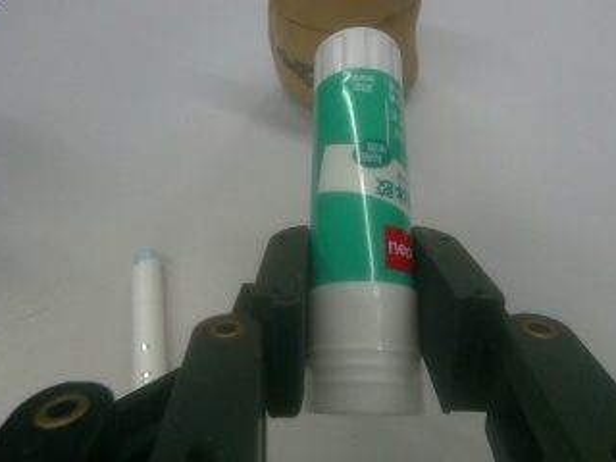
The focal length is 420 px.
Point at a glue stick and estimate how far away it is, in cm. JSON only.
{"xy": [364, 343], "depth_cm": 7.4}
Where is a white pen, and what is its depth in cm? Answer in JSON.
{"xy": [149, 293], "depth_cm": 17.5}
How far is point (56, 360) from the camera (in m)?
0.17
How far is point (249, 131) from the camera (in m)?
0.24
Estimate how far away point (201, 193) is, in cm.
21.9
